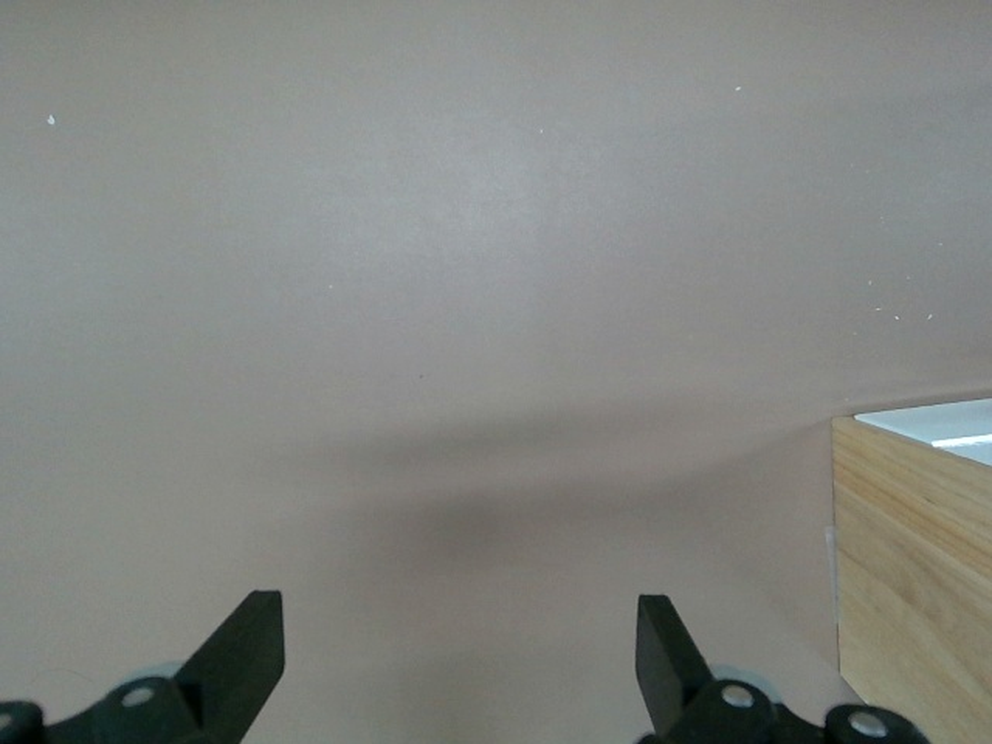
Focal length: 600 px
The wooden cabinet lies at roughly four hundred forty-eight millimetres from the camera.
